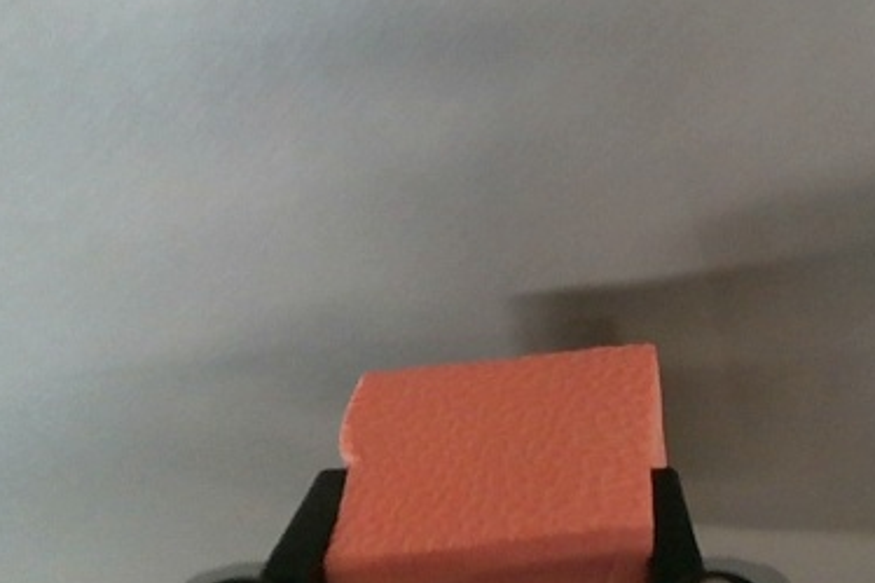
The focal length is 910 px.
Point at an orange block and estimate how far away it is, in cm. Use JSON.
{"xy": [487, 563], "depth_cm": 13.4}
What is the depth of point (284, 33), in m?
0.204
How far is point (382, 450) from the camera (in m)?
0.155
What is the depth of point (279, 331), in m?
0.234
